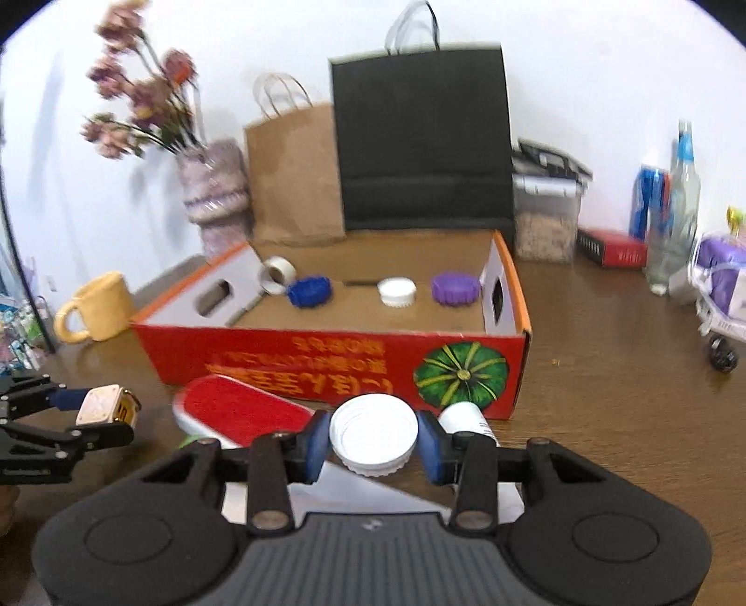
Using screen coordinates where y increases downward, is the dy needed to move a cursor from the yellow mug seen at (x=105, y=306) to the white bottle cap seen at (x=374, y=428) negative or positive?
positive
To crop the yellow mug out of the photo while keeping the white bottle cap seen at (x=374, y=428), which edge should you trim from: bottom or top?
top
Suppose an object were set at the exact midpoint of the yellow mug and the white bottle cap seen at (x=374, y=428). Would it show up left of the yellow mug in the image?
no
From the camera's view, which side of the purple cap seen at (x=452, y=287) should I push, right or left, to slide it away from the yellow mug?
left
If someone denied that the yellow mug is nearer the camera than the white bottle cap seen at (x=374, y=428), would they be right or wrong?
right
